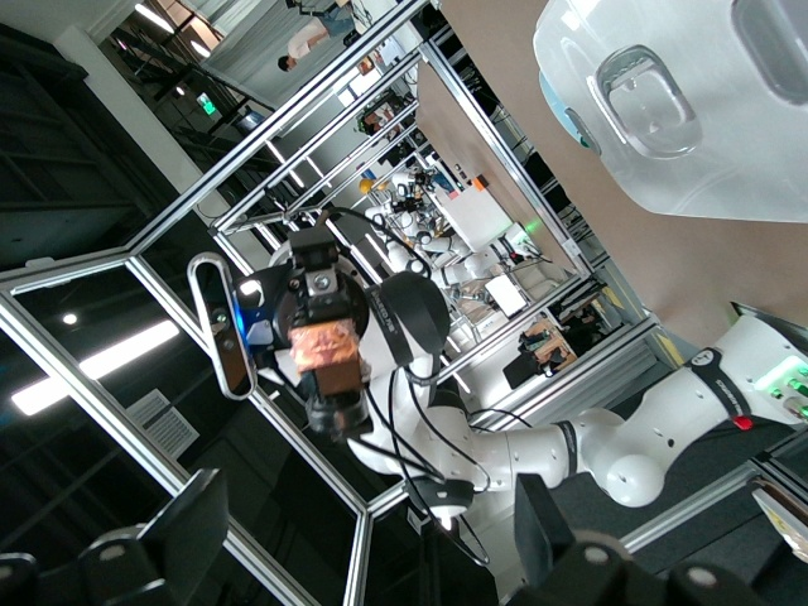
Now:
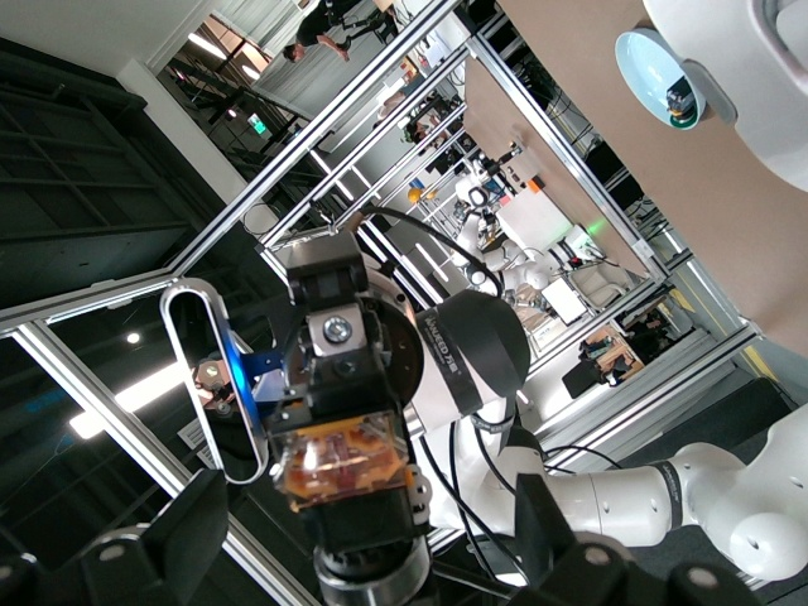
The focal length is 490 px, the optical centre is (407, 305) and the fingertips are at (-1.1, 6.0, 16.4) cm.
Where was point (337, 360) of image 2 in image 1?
[321, 297]
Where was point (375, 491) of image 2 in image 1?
[341, 363]
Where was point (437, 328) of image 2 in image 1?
[380, 299]
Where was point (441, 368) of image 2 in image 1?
[382, 328]
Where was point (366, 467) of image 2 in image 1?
[338, 350]
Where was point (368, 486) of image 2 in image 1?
[338, 360]
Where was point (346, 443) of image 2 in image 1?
[327, 337]
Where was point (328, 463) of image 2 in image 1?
[318, 347]
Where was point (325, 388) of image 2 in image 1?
[315, 308]
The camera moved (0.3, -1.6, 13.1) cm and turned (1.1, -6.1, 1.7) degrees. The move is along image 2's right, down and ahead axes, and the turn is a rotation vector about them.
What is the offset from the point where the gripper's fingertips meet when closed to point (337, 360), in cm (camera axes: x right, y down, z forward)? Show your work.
Match in image 1: (321, 297)
Lens distortion: small
Without the rotation = (321, 297) rotated by (-1.1, 6.1, -1.7) degrees = (374, 308)
Parallax in y = 308 - 360 = -52 px
Pixels from centre = 308 - 305 = 3 px
Depth = (focal length * move down - pixels from centre * move ahead) / parallax = (490 * (-1.6) - 3 * 13.1) / (-52) = (-784 - 39.3) / (-52) = -823.3 / (-52) = 15.8 cm
Right of the camera = (x - centre x) * depth / focal length = (337 - 407) * 15.8 / 490 = -2.3 cm
Down from the camera = (y - centre y) * depth / focal length = (360 - 305) * 15.8 / 490 = 1.8 cm
From the fingertips = (right, down, depth) - fingertips = (-2.3, 1.8, 15.8) - (-1.1, 6.0, 16.4) = (-1.2, -4.2, -0.6) cm
Is that point where the fingertips would close? no
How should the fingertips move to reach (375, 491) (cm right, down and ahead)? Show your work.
Match in image 1: (341, 363)
Lens distortion: small
Without the rotation = (341, 363) rotated by (-1.1, 6.1, -1.7) degrees = (395, 373)
Parallax in y = 373 - 491 = -118 px
Pixels from centre = 373 - 305 = 68 px
Depth = (focal length * move down - pixels from centre * move ahead) / parallax = (490 * (-1.6) - 68 * 13.1) / (-118) = (-784 - 890.8) / (-118) = -1674.8 / (-118) = 14.2 cm
Right of the camera = (x - centre x) * depth / focal length = (375 - 407) * 14.2 / 490 = -0.9 cm
Down from the camera = (y - centre y) * depth / focal length = (491 - 305) * 14.2 / 490 = 5.4 cm
From the fingertips = (right, down, depth) - fingertips = (-0.9, 5.4, 14.2) - (-1.1, 6.0, 16.4) = (0.2, -0.6, -2.2) cm
Is that point where the fingertips would close? yes
